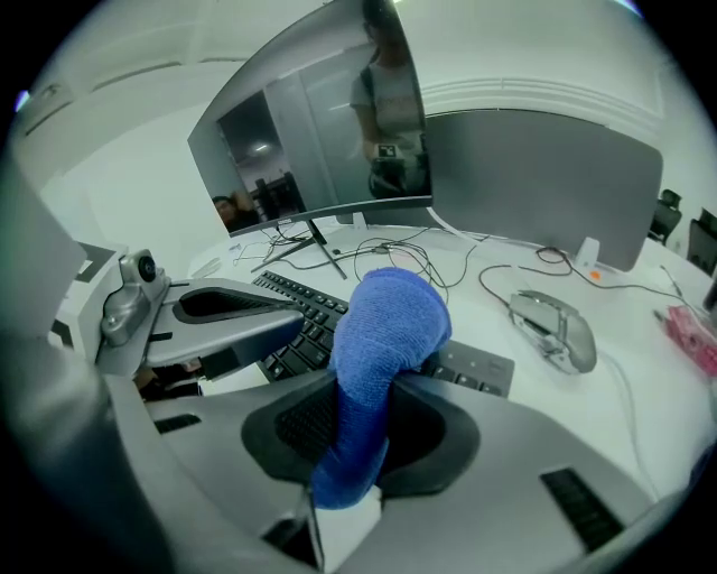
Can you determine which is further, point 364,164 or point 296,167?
point 296,167

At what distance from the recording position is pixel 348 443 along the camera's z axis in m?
0.09

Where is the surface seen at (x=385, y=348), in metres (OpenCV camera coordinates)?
(0.013, 0.033, 0.087)

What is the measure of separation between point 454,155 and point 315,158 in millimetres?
252

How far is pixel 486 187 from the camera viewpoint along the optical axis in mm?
243

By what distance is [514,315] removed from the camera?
14.5cm

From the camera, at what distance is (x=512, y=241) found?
0.27 meters

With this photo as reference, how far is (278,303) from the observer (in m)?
0.12

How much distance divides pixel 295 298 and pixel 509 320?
28.5cm

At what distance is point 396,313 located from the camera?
8.9cm

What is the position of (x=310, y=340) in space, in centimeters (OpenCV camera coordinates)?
(-5.5, 5.7, 17.3)

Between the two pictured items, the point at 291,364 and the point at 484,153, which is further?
the point at 484,153

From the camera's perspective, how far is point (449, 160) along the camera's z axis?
0.26 m

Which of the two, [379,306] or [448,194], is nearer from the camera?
[379,306]

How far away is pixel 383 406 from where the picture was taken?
0.09 m

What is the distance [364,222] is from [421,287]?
0.44 metres

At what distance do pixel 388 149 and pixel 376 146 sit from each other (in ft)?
0.06

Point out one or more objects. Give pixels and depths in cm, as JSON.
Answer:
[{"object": "cloth", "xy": [387, 320], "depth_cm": 8.9}]
